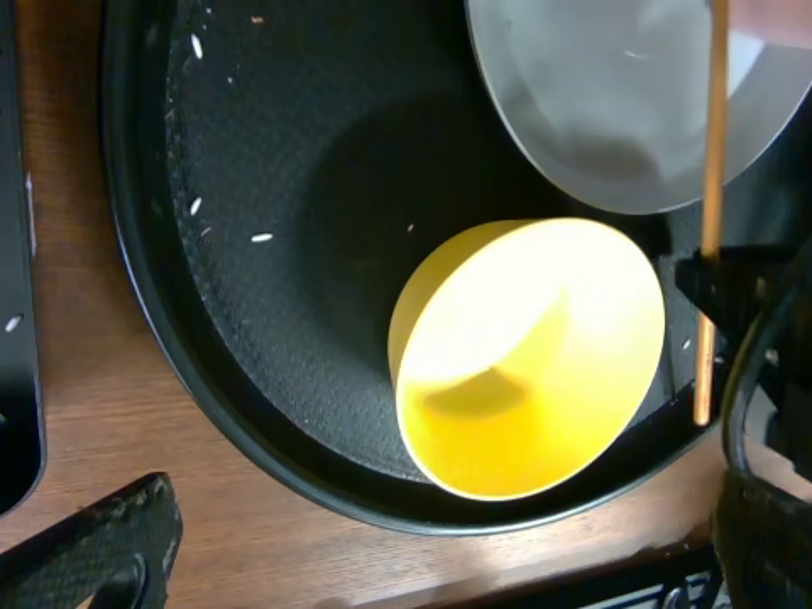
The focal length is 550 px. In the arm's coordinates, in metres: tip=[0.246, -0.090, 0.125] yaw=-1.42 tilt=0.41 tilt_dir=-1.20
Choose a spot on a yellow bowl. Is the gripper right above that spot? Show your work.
Yellow bowl: pixel (525, 335)
Where the gripper would land: (311, 276)
Gap right in the picture ≈ 0.096 m
Gap up in the picture ≈ -0.040 m
Picture right, in the arm's axes = (cos(yaw), sin(yaw)) = (cos(-1.42), sin(-1.42)) = (0.150, -0.989)
Picture up, in the arm's axes = (-sin(yaw), cos(yaw)) = (0.989, 0.150)
Move = gap right · picture right + gap up · picture up = 0.096 · (0.150, -0.989) + (-0.040) · (0.989, 0.150) = (-0.025, -0.101) m
Target = tip + move = (0.246, -0.090) + (-0.025, -0.101) = (0.221, -0.191) m
Length of the move = √((-0.025)² + (-0.101)²) = 0.104 m
Lined up (within 0.02 m)? 0.104 ≥ 0.02, so no
